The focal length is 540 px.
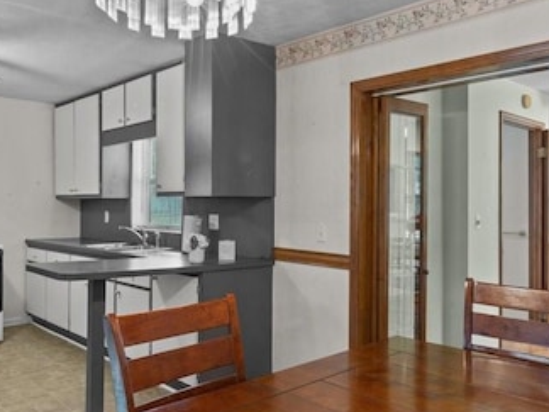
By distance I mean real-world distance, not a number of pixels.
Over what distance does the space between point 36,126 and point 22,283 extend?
5.39 ft

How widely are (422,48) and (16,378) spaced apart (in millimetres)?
3479

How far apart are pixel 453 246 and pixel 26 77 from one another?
12.2 ft

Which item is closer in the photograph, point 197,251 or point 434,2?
point 434,2

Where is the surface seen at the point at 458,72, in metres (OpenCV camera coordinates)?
(0.90, -0.65, 2.67)

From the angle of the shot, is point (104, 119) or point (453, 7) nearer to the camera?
point (453, 7)

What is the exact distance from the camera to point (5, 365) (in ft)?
13.7

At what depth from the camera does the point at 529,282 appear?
4799 millimetres

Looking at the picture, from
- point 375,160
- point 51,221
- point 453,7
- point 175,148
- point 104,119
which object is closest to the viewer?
point 453,7

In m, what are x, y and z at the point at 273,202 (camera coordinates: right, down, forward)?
(-0.01, -0.02, 3.65)

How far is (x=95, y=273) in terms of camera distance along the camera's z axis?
263cm

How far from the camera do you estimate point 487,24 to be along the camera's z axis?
2566 millimetres

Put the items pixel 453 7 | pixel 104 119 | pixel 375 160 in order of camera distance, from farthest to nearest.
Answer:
pixel 104 119
pixel 375 160
pixel 453 7

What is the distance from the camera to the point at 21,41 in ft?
11.6

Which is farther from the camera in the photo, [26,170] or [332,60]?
[26,170]

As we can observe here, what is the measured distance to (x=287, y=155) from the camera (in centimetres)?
356

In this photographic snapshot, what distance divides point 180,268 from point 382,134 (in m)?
1.41

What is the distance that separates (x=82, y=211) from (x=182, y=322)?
192 inches

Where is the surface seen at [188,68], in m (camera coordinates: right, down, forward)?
(-0.55, -0.87, 3.50)

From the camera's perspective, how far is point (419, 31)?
284 cm

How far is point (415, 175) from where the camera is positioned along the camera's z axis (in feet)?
12.0

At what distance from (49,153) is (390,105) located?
3977 millimetres

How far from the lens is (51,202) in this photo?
5808 millimetres
